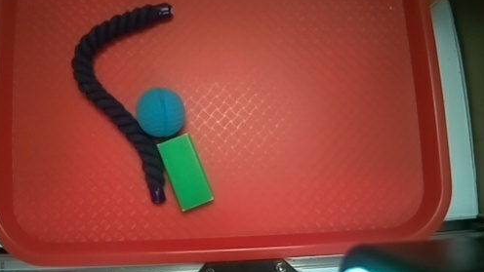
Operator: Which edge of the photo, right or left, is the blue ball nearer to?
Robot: left
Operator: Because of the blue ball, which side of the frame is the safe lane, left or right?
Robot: right
